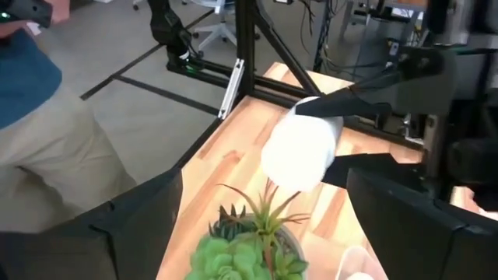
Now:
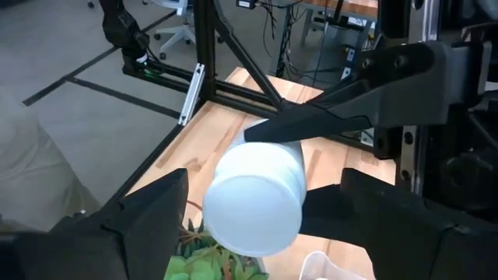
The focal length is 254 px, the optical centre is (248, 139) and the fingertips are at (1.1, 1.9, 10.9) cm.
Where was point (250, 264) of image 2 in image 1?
[289, 252]
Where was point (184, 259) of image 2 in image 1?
[227, 241]
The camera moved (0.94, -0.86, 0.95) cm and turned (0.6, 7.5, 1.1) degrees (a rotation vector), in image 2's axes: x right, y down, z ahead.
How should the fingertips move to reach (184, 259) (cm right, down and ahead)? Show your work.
In image 1: (227, 241)
Lens distortion: small
With the camera's turn undone = (227, 241) rotated by (-0.6, -7.5, -1.1) degrees = (195, 247)
Parallax in y = 247 − 259 = -12 px
Pixels from centre = 247 − 139 = 108 px
Depth = (focal length × move down − pixels from centre × move ahead) ÷ parallax = (254 × (-0.86) − 108 × 0.95) ÷ (-12) = (-218.44 − 102.6) ÷ (-12) = -321.04 ÷ (-12) = 26.8 cm
Right of the camera = (x − centre x) × depth ÷ focal length = (184 − 248) × 26.8 ÷ 254 = -6.8 cm
Down from the camera = (y − centre y) × depth ÷ focal length = (259 − 139) × 26.8 ÷ 254 = 12.7 cm
From the fingertips = (right, down, depth) − fingertips = (-6.8, 12.7, 26.8) − (1.1, 1.9, 10.9) = (-7.9, 10.8, 15.9) cm
Between the fingers? no
